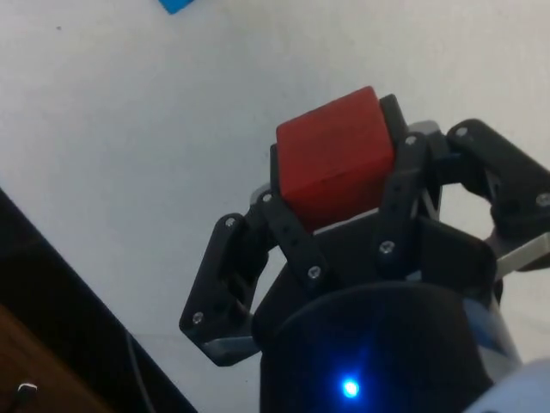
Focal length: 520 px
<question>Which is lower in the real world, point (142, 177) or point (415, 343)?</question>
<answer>Point (142, 177) is lower.</answer>
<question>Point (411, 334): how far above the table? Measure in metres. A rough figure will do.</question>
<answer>It's 0.33 m up.</answer>
